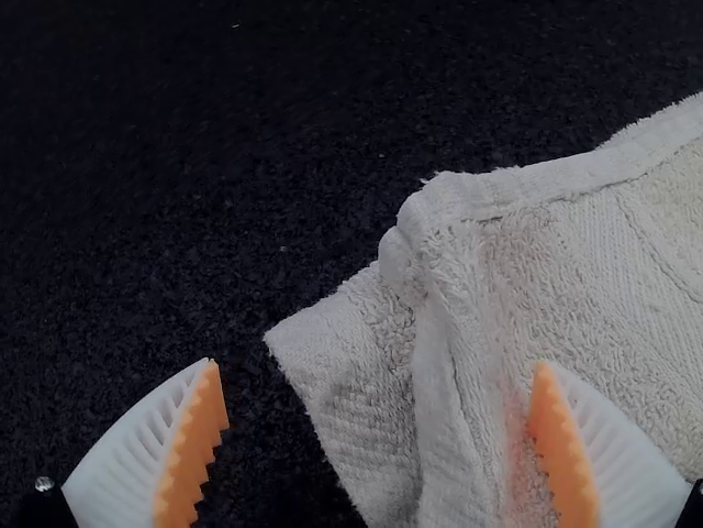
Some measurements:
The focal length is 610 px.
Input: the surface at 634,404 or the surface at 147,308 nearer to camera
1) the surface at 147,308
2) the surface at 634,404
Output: 2) the surface at 634,404
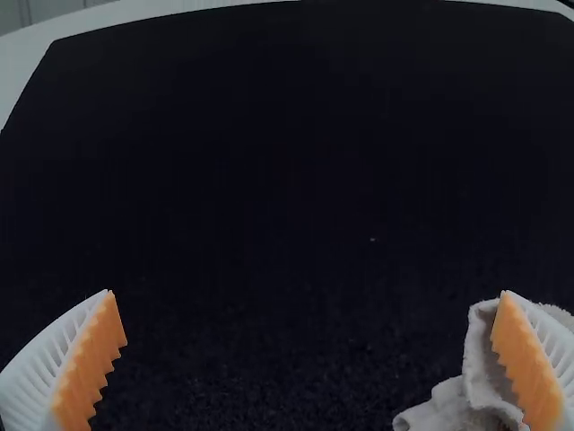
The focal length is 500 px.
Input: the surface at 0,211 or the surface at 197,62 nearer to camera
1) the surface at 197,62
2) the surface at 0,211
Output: 2) the surface at 0,211
